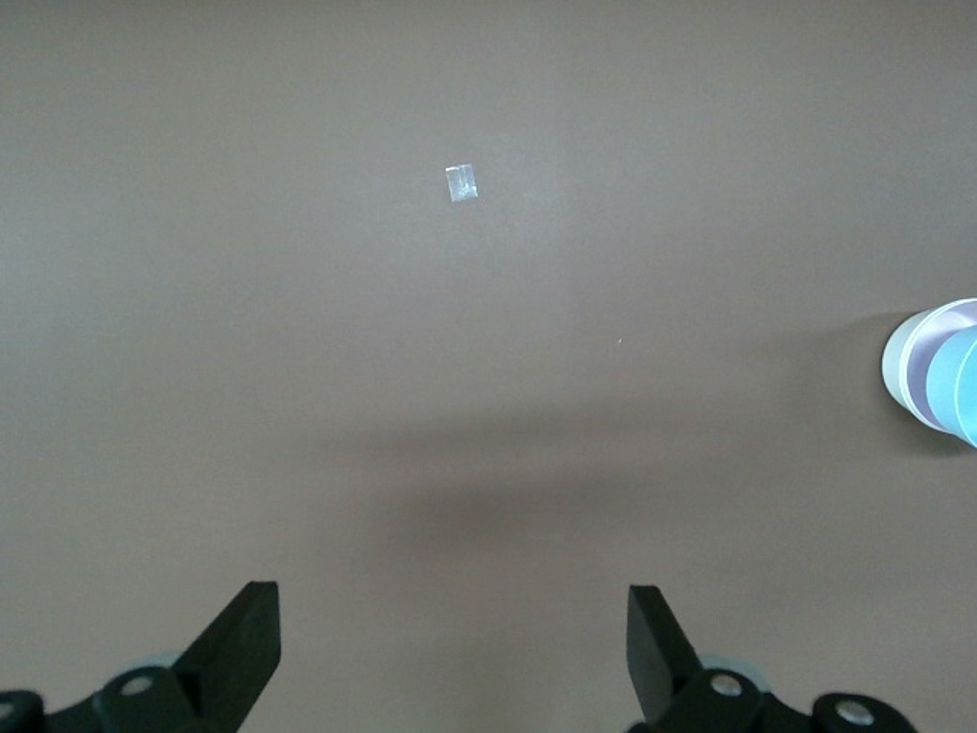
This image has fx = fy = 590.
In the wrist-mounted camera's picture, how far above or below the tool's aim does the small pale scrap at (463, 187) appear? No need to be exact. 20 cm up
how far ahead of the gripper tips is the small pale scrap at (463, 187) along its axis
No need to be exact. 39 cm
